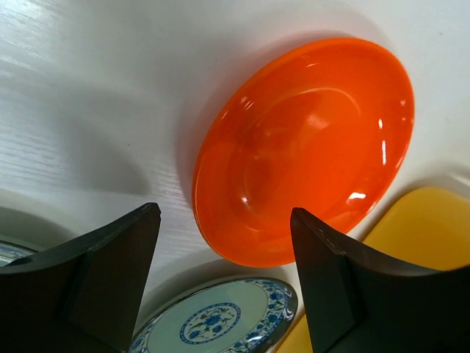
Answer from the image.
Compute the distance between the fingertips and the blue-patterned plate near (244,315). (in centimetres) Leave out the unit. 14.9
For alignment with the orange plate near (312,136), would you move the gripper left or right? right
How far forward along the gripper's pointing direction does the orange plate near (312,136) sit relative to the gripper's fingertips, in centimetres? Leave out the unit. 4.8
